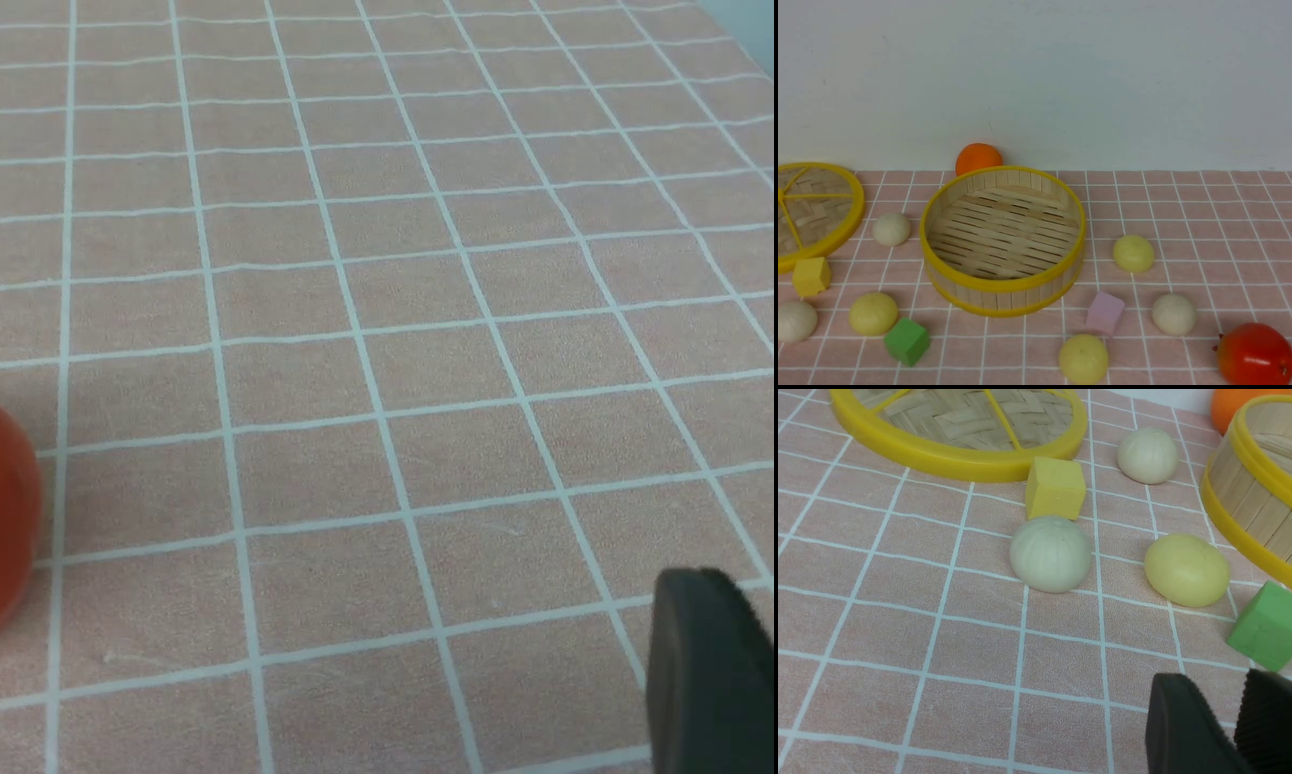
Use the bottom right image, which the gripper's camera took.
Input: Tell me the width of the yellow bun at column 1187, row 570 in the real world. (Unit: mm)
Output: Approx. 58 mm.
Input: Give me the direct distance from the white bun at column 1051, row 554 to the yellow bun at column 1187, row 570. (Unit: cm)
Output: Approx. 9.1 cm.
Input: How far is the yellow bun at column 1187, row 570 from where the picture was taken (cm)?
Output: Approx. 31.3 cm.
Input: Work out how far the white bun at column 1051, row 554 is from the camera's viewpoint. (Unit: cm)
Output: Approx. 29.2 cm.
